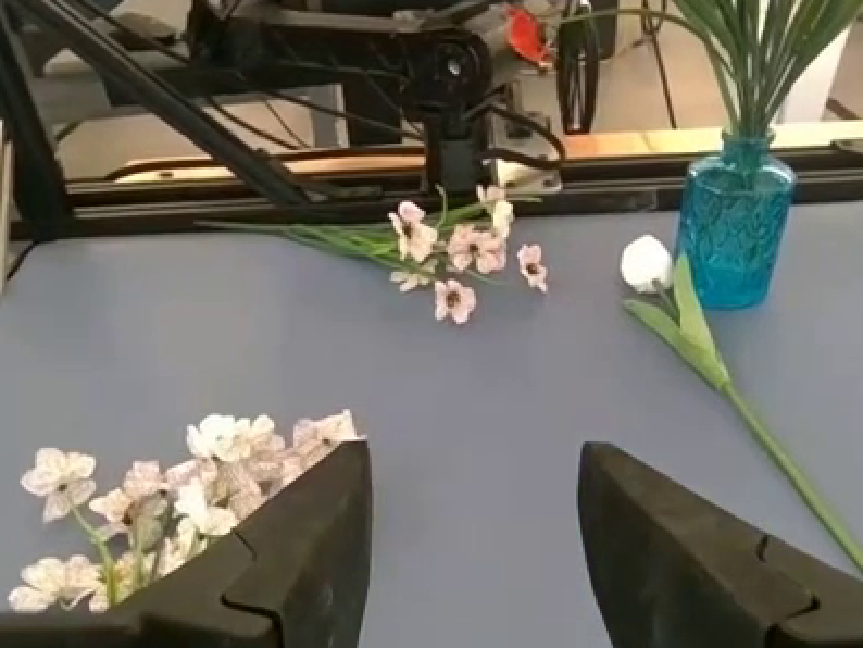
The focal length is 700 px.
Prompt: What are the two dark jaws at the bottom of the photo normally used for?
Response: gripping and picking up objects

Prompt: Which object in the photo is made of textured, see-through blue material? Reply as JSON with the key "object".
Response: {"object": "vase"}

Prompt: How far ahead of your fingertips is the blue vase at pixel x=731, y=220, counting only the way the gripper faces? Measure in inches.
Response: 13.0

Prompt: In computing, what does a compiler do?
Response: A compiler translates source code written in a programming language into another form, such as machine code, that a computer can run.

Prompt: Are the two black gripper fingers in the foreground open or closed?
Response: open

